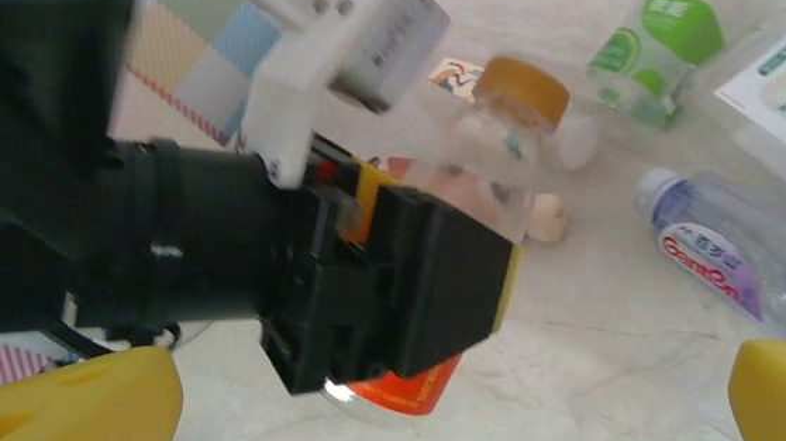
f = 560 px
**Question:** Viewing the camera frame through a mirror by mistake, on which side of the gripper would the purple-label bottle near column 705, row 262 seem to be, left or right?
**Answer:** left

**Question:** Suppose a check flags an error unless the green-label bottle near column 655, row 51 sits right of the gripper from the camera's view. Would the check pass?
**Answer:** yes

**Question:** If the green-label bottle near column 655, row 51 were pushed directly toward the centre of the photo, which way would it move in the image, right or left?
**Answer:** left

